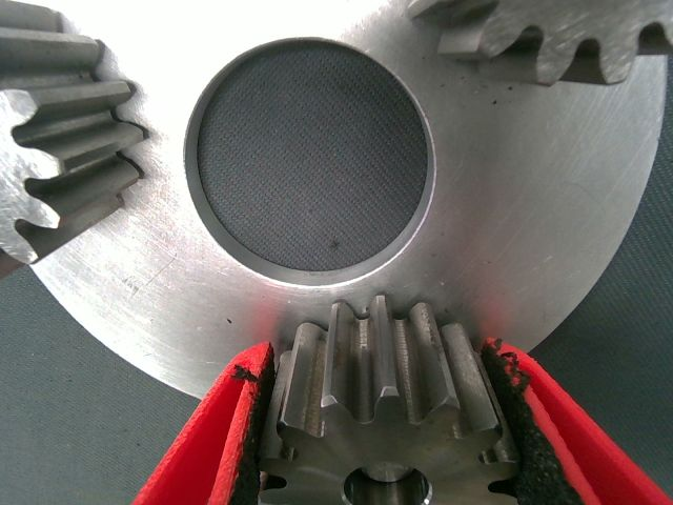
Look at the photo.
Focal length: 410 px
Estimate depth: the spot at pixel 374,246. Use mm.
96
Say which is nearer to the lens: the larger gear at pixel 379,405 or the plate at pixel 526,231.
larger gear
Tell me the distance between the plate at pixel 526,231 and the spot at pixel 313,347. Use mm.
54
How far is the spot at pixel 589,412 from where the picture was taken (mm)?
120
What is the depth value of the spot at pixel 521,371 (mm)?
83
